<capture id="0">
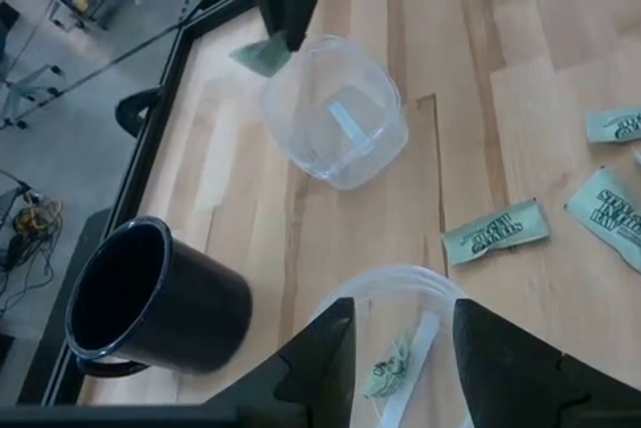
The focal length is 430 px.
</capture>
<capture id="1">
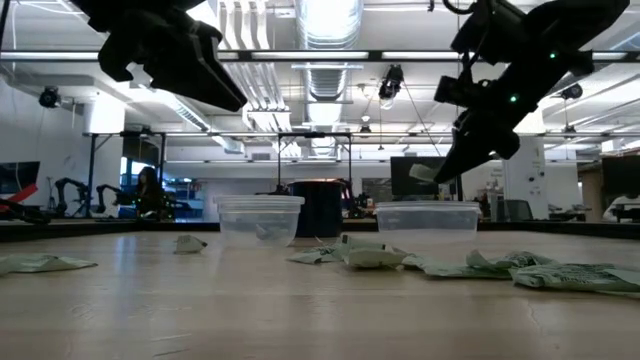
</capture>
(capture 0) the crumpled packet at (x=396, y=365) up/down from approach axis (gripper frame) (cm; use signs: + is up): -9.7
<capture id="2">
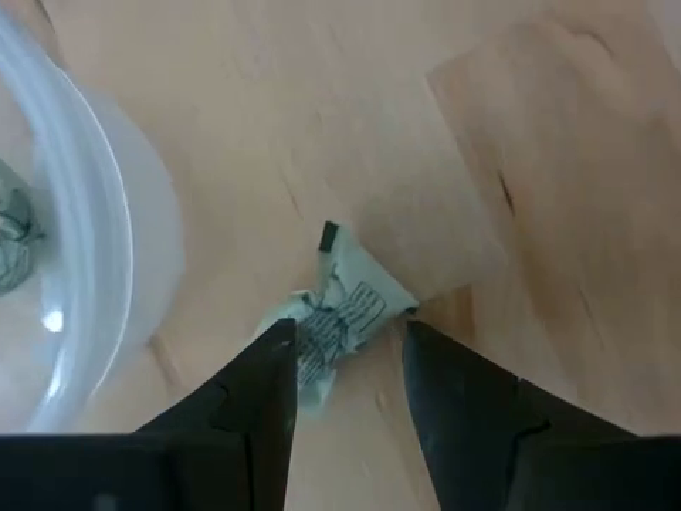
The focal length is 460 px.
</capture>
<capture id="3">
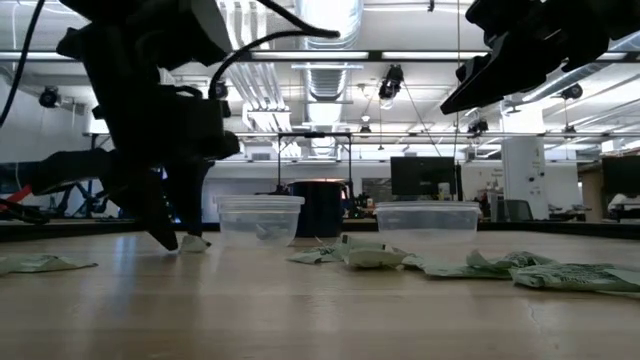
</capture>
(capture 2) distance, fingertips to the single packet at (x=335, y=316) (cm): 0.7
